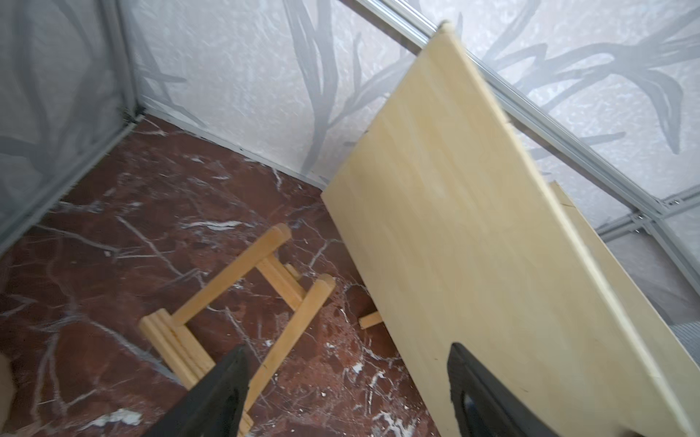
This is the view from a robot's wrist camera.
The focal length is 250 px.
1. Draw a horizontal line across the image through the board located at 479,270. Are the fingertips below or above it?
The fingertips appear below the board located at 479,270 in the image.
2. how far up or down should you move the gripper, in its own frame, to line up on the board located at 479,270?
The up/down offset of the board located at 479,270 from the tool axis, in the gripper frame, is 2.1 in down.
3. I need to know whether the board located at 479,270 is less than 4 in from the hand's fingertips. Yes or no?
No
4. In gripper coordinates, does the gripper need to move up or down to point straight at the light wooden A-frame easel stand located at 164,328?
In the gripper's frame, pointing straight at the light wooden A-frame easel stand located at 164,328 requires the gripper to move down.
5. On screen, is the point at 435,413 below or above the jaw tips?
In the image, the point at 435,413 is below the jaw tips.
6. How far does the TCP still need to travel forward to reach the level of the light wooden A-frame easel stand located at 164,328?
The light wooden A-frame easel stand located at 164,328: 6.5 in.
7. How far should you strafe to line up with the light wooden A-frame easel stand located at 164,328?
From here, 9.6 in to the left.
